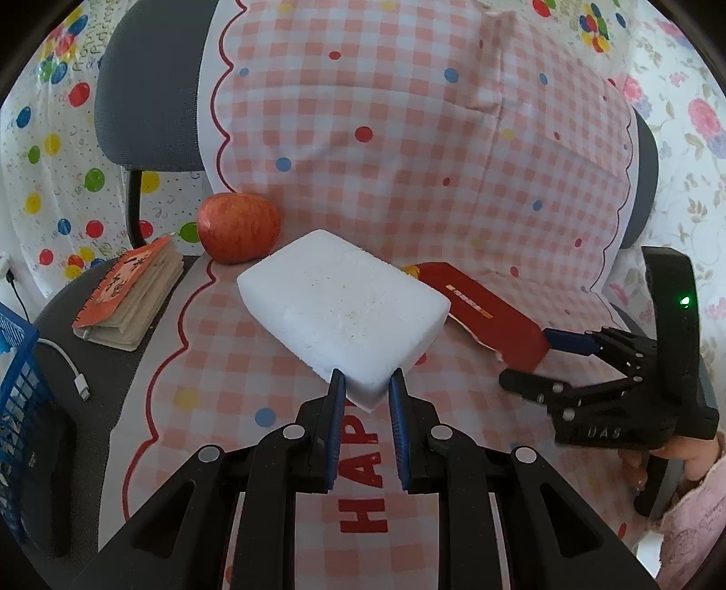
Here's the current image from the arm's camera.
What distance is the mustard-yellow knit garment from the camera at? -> This image doesn't seem to have a mustard-yellow knit garment in it.
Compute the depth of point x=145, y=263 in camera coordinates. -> 17.1 cm
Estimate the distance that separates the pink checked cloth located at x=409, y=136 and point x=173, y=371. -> 26.0 cm
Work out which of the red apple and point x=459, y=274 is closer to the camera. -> the red apple
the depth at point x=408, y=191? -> 25.1 cm
